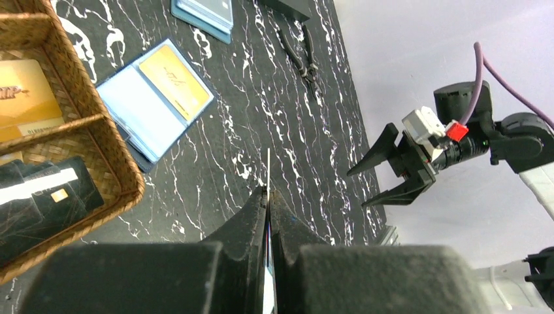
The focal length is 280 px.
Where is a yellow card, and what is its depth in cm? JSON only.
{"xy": [162, 68], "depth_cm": 34.8}
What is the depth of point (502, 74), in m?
0.65
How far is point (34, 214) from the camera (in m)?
0.23
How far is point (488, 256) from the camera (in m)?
0.77
